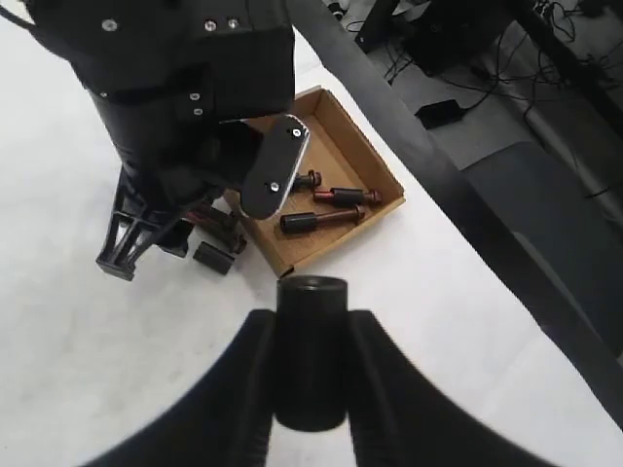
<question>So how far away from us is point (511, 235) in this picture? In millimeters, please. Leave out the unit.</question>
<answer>573</answer>
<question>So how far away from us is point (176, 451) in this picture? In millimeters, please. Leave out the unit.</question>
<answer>62</answer>
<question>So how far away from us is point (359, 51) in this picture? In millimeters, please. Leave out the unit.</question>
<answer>613</answer>
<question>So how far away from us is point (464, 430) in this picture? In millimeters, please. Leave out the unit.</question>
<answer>69</answer>
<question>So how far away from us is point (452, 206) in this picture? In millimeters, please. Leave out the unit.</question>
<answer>560</answer>
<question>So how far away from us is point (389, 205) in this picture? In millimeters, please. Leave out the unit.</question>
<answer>481</answer>
